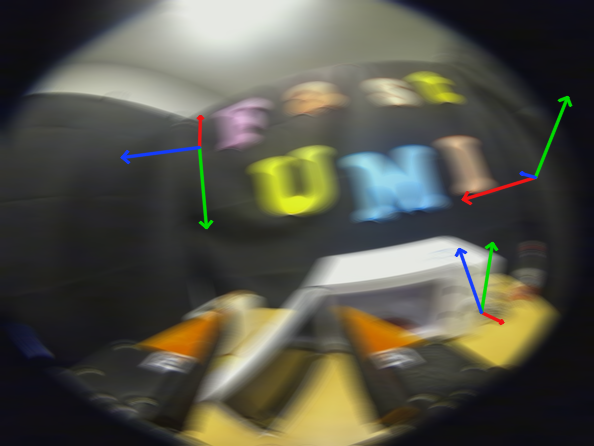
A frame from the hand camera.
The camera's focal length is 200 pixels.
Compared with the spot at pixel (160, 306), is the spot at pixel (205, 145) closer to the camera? nope
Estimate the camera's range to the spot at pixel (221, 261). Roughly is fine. Maybe 90 centimeters.
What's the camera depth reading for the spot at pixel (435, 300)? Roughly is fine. I'd estimate 36 centimeters.
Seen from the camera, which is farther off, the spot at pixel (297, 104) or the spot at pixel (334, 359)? The farther one is the spot at pixel (297, 104).
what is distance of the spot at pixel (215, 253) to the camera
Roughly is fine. Looks like 91 centimeters.
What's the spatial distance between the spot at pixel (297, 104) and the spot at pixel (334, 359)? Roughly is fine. My estimate is 116 centimeters.
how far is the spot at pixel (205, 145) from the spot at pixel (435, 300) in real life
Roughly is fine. 123 centimeters
